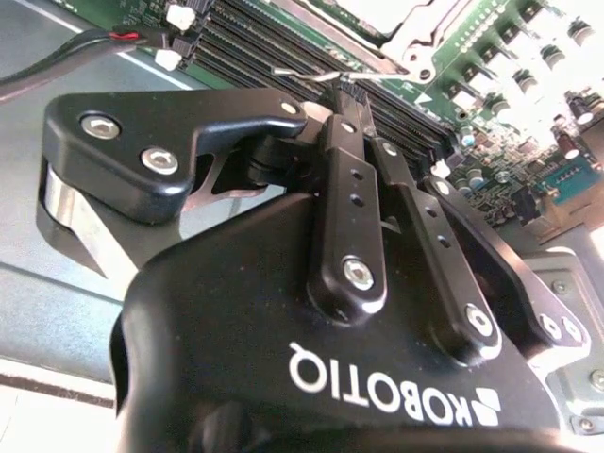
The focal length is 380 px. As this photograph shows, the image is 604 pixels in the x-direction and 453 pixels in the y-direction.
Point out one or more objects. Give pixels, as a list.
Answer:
- cpu (383,8)

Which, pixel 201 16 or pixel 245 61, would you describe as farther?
pixel 245 61

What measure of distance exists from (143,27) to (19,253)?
0.10 metres

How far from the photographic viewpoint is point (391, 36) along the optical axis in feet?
0.52

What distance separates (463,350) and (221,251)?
0.147 ft

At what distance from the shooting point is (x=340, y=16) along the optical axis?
0.16m

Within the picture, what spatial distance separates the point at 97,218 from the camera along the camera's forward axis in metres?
0.07

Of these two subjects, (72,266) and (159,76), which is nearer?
(72,266)

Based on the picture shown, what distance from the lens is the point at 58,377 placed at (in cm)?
9.0

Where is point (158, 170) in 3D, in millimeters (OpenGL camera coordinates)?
(-26, 10, -68)

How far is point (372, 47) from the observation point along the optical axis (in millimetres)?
165

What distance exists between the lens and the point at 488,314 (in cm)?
7.0

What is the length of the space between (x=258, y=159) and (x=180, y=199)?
37mm

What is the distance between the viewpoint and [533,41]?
0.511 ft

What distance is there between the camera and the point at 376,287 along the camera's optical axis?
0.06 metres

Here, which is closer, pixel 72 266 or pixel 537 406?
pixel 537 406

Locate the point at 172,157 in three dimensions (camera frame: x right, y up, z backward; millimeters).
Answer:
(-25, 13, -72)

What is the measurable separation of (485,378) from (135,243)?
6.6 cm
